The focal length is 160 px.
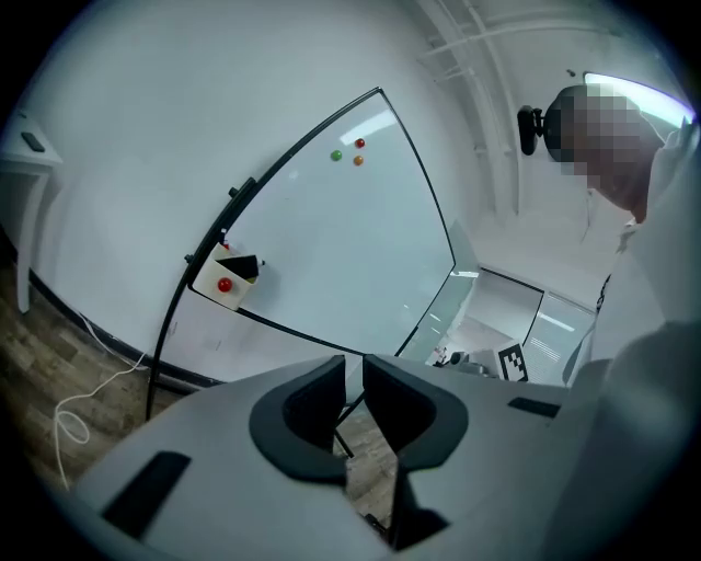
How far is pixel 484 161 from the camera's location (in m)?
1.632

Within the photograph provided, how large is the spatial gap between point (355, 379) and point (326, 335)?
107.3 cm

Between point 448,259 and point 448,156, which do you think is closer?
point 448,259

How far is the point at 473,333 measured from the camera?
2877 mm

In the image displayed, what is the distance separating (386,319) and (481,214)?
2494 mm

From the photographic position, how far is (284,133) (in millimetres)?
604

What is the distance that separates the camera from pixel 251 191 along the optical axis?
346mm

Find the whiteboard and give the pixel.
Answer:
(338, 252)

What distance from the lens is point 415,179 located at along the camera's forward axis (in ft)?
2.101

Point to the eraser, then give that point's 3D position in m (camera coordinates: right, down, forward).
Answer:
[244, 265], at (-0.240, -0.027, 0.334)

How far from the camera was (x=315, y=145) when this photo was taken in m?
0.389

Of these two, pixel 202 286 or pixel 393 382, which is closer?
pixel 393 382

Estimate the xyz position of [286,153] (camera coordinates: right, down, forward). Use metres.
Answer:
(-0.172, -0.327, 0.359)

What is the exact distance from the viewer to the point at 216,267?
11.14 inches

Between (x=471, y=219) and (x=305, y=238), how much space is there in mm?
2380

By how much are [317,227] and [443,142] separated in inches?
65.64

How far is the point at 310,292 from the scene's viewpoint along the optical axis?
0.547 metres

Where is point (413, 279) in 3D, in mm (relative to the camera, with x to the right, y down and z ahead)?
(342, 11, 883)

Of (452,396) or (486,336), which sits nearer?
(452,396)
